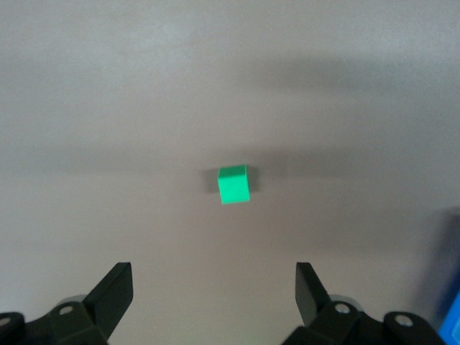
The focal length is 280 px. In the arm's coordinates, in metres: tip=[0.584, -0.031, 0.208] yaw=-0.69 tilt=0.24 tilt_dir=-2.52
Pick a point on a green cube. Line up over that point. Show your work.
Green cube: at (232, 180)
Where the gripper would land: (231, 185)
Error right in the picture ≈ 0.001 m
Error up in the picture ≈ 0.007 m
Picture right, in the arm's axes = (cos(yaw), sin(yaw)) = (cos(-0.69), sin(-0.69)) = (0.771, -0.637)
Picture up, in the arm's axes = (-sin(yaw), cos(yaw)) = (0.637, 0.771)
Move = error right × picture right + error up × picture up = 0.001 × (0.771, -0.637) + 0.007 × (0.637, 0.771) = (0.005, 0.005) m
New position = tip + move = (0.584, -0.031) + (0.005, 0.005) = (0.589, -0.026) m
Length of the move = √(0.005² + 0.005²) = 0.007 m
Lined up already (within 0.02 m)? 0.007 < 0.02, so yes
